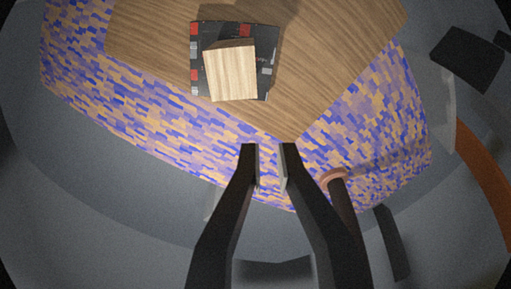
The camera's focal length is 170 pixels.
Operator: Sideways, where's the box at pixel (228, 32) compared to the fingertips?
Robot: 4.5 cm to the left
Operator: Tell me the along-axis distance from the gripper's tips to the block at pixel (231, 69).
Robot: 8.7 cm
Operator: Is the block at pixel (231, 69) positioned to the left or right of the gripper in this frame?
Robot: Left
Operator: Which do the jaws come closer to, the surface at (300, 147) or the surface at (240, 47)?
Robot: The surface at (240, 47)
Operator: What lateral correction lines the TCP up with the surface at (319, 112)?
Robot: 12.1 cm to the right
